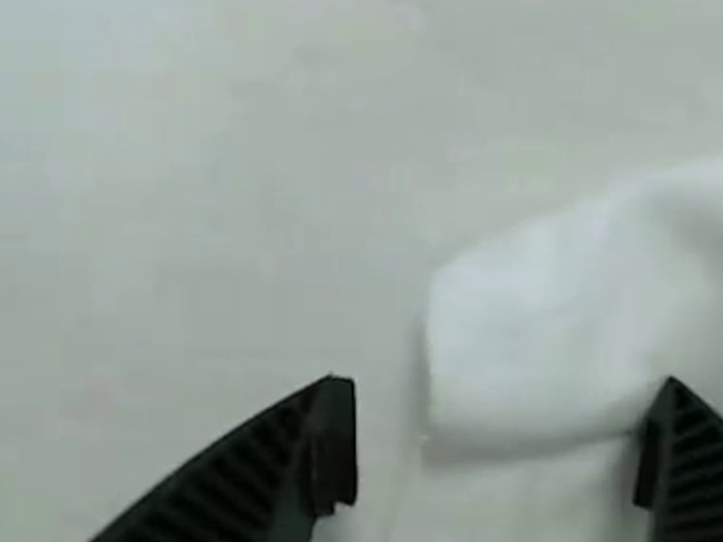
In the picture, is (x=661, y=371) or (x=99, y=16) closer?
(x=661, y=371)

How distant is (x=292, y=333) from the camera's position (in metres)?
0.145

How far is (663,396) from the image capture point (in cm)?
12.5

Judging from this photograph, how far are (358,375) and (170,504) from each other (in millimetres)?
46

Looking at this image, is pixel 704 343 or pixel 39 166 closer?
pixel 704 343

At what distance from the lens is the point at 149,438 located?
0.486 ft

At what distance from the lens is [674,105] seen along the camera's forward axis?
0.135 metres

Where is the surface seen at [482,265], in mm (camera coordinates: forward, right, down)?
(138, 20, -1)

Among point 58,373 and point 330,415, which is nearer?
point 330,415

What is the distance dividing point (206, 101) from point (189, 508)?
78mm

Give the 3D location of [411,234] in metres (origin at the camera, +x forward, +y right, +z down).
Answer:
(0.143, 0.008, -0.006)

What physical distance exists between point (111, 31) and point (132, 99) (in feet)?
0.044

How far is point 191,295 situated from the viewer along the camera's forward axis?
0.494 ft

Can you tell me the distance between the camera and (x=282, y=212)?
5.85 inches

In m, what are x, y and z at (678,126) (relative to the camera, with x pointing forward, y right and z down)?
(0.134, 0.050, -0.023)

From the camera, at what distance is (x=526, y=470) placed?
13.4 centimetres

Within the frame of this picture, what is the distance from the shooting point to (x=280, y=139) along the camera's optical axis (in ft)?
0.493

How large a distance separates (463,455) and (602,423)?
0.073 feet

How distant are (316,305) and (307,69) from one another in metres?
0.041

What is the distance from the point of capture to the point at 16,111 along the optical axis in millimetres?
161
